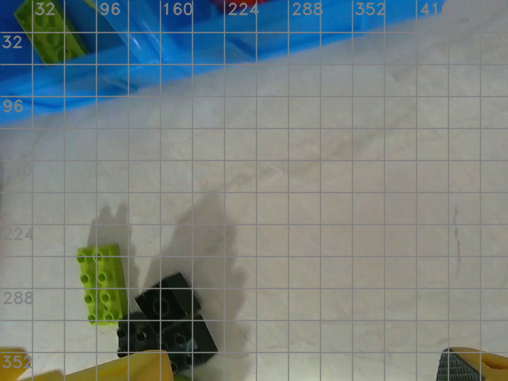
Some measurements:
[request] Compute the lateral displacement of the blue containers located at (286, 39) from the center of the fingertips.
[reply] Left 0.010 meters.
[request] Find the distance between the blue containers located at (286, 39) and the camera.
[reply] 0.213 meters.
